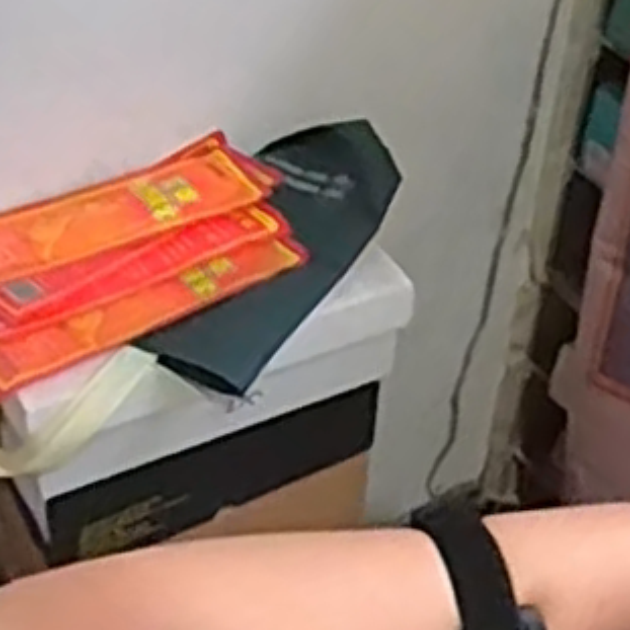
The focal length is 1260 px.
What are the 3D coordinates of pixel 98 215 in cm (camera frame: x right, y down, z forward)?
(-18.2, -8.3, 107.1)

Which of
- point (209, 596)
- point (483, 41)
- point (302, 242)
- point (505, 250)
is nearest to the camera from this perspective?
point (209, 596)

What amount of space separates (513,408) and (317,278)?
0.785 metres

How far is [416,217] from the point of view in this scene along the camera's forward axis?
4.613 feet

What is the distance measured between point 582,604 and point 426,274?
105.1 centimetres

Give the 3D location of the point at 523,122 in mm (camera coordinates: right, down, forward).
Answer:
(230, -212, 1391)

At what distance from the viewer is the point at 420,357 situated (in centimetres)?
155.4

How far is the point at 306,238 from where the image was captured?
1.077m

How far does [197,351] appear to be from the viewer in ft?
3.216

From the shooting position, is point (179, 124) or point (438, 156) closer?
point (179, 124)

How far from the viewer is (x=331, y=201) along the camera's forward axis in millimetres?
1103

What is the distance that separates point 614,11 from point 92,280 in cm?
64.2

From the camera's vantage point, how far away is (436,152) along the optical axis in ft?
4.457

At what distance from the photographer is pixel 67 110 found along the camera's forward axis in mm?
1056

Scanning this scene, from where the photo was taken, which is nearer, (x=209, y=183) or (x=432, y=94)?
(x=209, y=183)

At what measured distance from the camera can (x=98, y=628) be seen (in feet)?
1.261

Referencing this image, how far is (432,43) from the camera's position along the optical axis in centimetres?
125.6

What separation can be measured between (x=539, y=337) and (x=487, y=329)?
0.118 metres

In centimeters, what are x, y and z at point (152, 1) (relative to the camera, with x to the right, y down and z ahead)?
(-13.3, -25.7, 104.9)

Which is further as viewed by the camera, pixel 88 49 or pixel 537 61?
pixel 537 61

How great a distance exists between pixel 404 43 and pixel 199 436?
0.451 meters

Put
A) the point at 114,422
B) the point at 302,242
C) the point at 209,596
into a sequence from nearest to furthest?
the point at 209,596, the point at 114,422, the point at 302,242

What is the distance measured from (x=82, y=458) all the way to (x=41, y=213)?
0.223 meters
